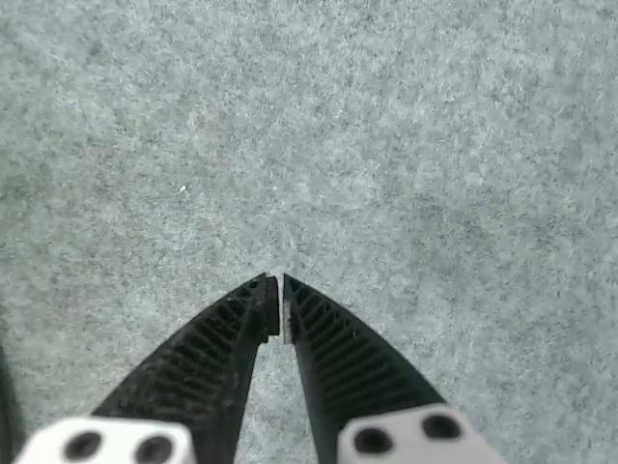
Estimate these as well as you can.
estimated depth of the spot at [314, 333] = 10.9cm
est. distance the spot at [467, 305] to the spot at [70, 202] = 18.6cm
camera distance difference the spot at [467, 305] vs the spot at [390, 352] = 11.1cm
the spot at [314, 333] ↔ the spot at [390, 352] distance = 2.0cm
